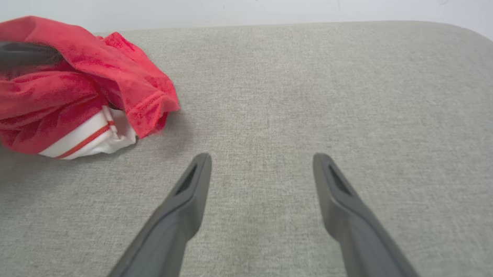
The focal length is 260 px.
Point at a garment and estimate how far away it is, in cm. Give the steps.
Location: (67, 110)
Opposite edges: (28, 16), (53, 156)
Apparent size = sqrt((53 - 28)^2 + (156 - 16)^2) = 142 px
Actual size: about 9.1 cm
Distance = focal length * actual size / apparent size = 260 * 9.1 / 142 = 16.7 cm
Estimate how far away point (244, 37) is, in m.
0.331
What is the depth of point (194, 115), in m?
0.218
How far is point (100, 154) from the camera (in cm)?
19.3
